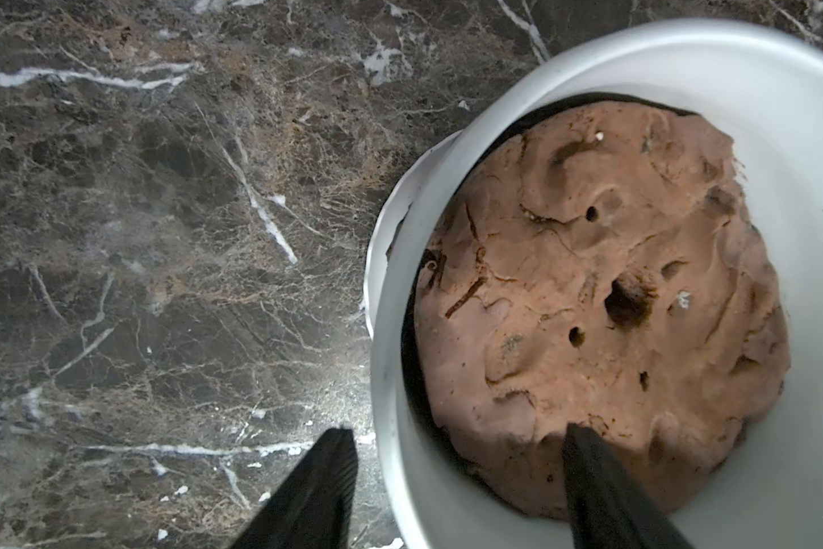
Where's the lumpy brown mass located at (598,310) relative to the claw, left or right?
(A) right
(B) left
A
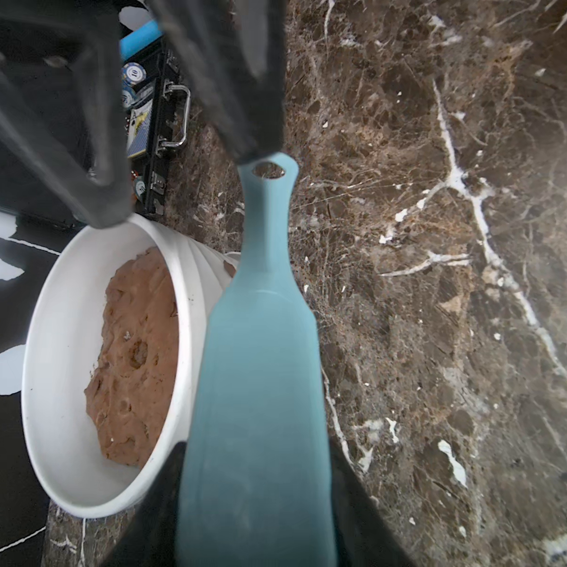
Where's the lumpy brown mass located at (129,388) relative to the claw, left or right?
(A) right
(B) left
B
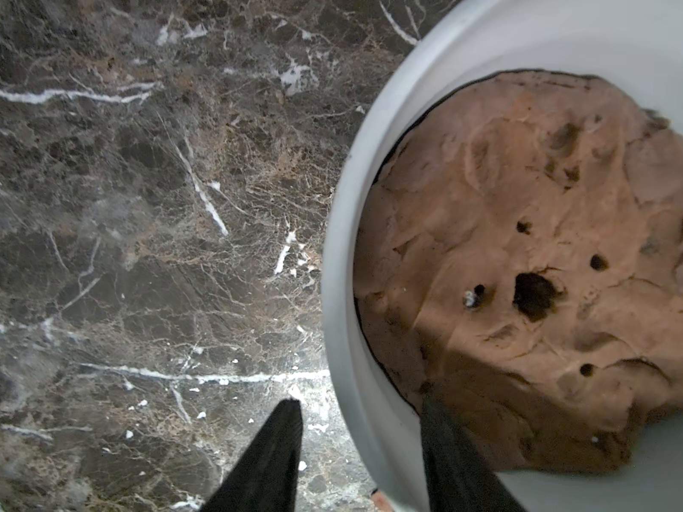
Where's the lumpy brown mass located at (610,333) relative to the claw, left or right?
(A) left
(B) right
B
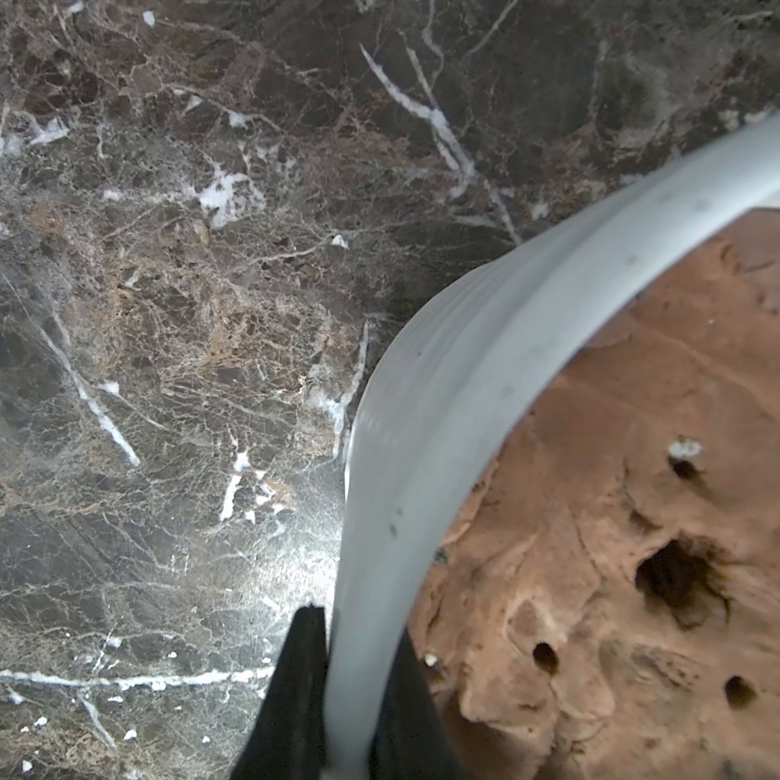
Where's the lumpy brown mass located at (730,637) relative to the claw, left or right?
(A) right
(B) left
A
